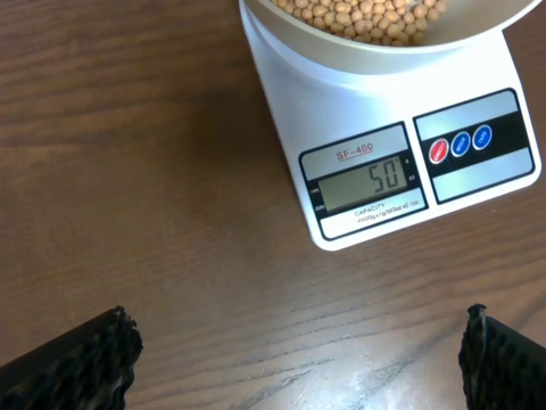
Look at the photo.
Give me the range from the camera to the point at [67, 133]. 246 mm.
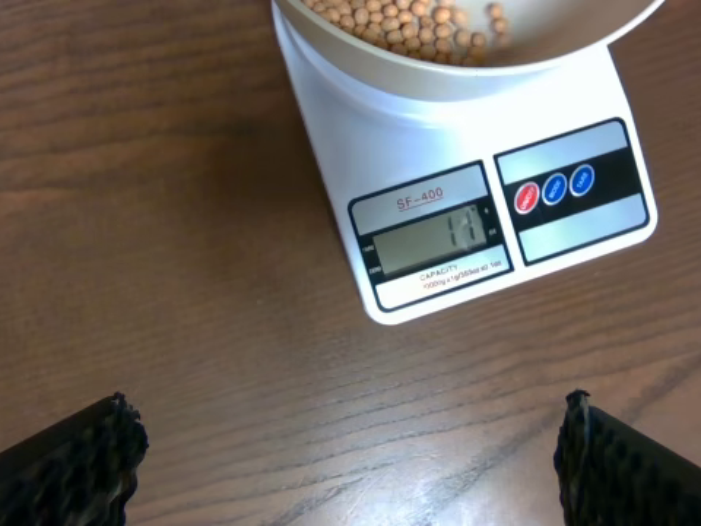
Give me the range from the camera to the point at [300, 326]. 235 mm.
